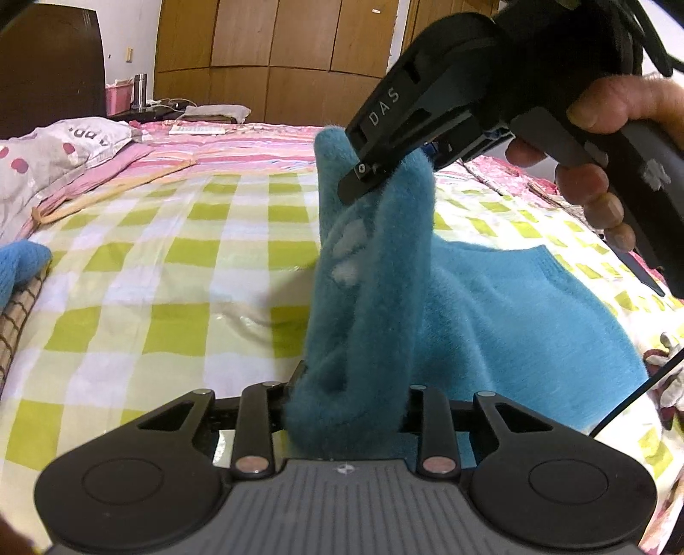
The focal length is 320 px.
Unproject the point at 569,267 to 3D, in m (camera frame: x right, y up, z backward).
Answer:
(0.388, 0.054, -0.452)

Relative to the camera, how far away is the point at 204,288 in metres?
0.275

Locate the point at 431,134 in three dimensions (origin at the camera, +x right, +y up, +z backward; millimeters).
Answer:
(41, 77, -132)

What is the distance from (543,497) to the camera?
44mm

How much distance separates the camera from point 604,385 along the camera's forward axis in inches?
8.81

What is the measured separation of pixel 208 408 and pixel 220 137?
1039 mm

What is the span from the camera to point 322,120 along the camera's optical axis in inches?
80.04

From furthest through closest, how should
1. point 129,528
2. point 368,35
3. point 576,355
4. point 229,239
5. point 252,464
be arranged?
point 368,35
point 229,239
point 576,355
point 252,464
point 129,528

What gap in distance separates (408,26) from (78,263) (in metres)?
3.058

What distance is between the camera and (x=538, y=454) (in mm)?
57

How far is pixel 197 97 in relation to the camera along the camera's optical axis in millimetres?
1717

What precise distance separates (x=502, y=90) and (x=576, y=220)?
0.889 metres

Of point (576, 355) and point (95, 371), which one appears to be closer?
point (95, 371)

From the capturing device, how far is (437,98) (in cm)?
9.9

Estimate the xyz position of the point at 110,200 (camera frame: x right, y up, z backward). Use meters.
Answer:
(-0.402, 0.168, -0.422)

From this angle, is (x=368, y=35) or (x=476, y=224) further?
(x=368, y=35)

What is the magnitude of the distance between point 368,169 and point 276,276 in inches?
7.29

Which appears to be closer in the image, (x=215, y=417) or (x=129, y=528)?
(x=129, y=528)

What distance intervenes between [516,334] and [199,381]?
26.4cm

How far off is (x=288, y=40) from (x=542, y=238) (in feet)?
6.826

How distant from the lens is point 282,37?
61.90 inches

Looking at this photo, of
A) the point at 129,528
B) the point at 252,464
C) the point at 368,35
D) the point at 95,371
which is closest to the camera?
the point at 129,528

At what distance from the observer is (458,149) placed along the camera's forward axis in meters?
0.171
